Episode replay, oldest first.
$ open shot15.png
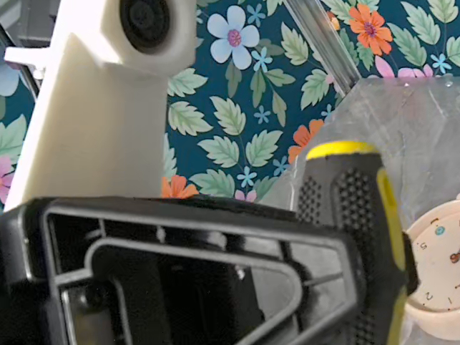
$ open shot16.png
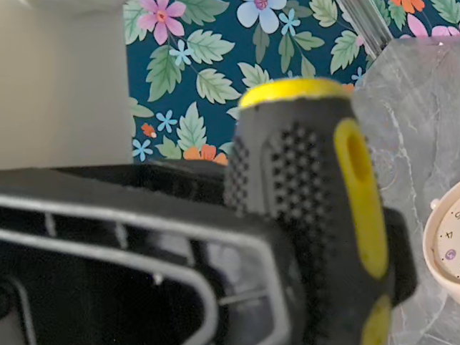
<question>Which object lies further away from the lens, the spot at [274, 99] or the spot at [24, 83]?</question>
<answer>spot at [24, 83]</answer>
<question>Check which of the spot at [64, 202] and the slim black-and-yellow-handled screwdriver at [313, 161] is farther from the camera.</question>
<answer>spot at [64, 202]</answer>
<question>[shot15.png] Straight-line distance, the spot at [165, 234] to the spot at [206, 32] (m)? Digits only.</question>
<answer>0.736</answer>
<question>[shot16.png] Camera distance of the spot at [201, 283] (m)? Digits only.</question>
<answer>0.071</answer>
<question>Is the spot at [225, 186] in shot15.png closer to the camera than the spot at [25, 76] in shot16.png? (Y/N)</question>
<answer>N</answer>
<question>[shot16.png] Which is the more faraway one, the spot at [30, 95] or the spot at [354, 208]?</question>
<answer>spot at [30, 95]</answer>
